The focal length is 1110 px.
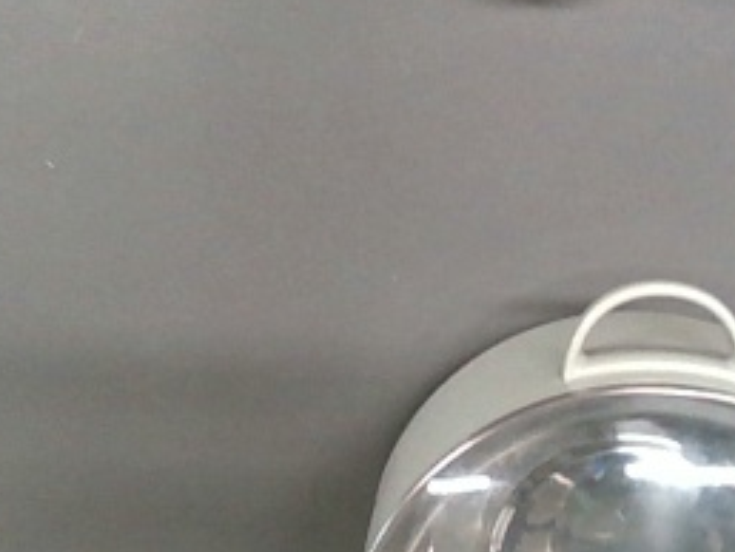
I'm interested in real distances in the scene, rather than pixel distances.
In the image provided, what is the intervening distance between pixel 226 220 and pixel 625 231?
19.6cm

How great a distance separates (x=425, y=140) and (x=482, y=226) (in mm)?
50

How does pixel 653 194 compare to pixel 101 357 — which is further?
pixel 101 357

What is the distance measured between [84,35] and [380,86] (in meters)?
0.15

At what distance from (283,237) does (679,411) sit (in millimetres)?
221

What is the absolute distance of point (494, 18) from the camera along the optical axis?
519 mm

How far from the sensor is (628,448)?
520 mm

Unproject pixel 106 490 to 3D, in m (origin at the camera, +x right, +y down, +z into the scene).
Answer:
(-0.138, 0.114, 0.588)

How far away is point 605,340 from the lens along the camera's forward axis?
17.77 inches

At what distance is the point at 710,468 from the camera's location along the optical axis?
0.51m

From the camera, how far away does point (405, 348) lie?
55.4 centimetres

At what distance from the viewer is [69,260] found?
0.57 m

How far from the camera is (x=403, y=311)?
0.55 meters

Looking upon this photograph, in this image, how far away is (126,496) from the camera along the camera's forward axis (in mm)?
587

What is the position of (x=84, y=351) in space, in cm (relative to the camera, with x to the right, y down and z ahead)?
(-14.5, 3.9, 57.4)

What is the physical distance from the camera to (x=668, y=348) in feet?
1.43

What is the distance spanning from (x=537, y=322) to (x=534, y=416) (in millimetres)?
126

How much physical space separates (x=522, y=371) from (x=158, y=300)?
201mm

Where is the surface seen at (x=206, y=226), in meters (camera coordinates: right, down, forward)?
(-0.079, -0.024, 0.554)

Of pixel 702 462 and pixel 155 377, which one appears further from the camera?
pixel 155 377

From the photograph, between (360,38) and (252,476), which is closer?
(360,38)
